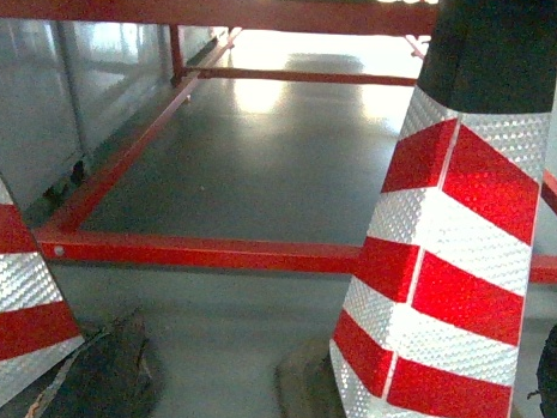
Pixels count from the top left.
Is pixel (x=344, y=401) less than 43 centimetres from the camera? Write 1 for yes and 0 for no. 0
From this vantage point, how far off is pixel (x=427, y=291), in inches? 19.1 inches, roughly.
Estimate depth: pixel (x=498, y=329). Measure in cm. Somewhere near 51.9 centimetres.
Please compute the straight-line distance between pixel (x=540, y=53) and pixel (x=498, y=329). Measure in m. The distance is about 0.290 metres.
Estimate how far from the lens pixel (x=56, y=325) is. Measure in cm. The camera is 60.5 centimetres from pixel (x=56, y=325).
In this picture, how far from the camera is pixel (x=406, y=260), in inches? Roughly 19.2 inches.
